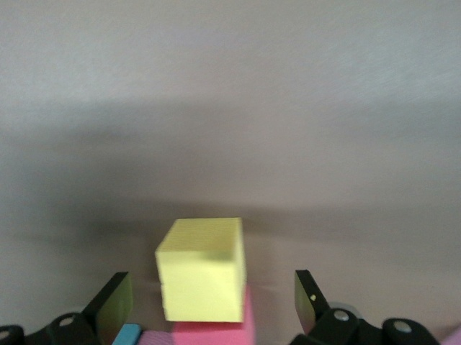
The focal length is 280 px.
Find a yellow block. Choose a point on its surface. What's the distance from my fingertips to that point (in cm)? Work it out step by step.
Where the fingertips would meet: at (213, 274), depth: about 16.4 cm
Yellow block: at (203, 268), depth: about 20.5 cm
Ahead = object depth - fingertip depth = 20.5 - 16.4 = 4.1 cm
Right of the fingertips: about -1.0 cm
Down from the fingertips: about 1.0 cm
Total distance = sqrt(ahead^2 + right^2 + down^2) = sqrt(4.1^2 + (-1.0)^2 + 1.0^2) = 4.3 cm
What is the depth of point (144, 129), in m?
0.24
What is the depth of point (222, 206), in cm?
25.6
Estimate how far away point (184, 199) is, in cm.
25.8
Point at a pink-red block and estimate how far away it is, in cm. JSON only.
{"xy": [217, 332], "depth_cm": 22.3}
